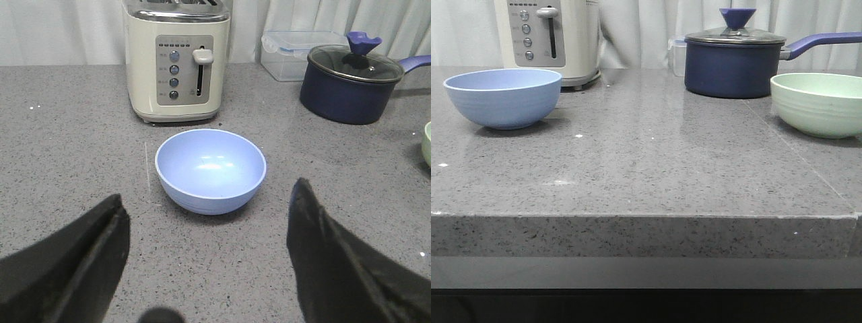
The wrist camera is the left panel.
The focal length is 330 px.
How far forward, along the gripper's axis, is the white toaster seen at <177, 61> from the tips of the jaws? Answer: 39.4 centimeters.
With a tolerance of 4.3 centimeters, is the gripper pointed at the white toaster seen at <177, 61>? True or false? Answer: False.
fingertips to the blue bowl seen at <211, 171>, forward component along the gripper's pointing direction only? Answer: 31.6 centimeters.
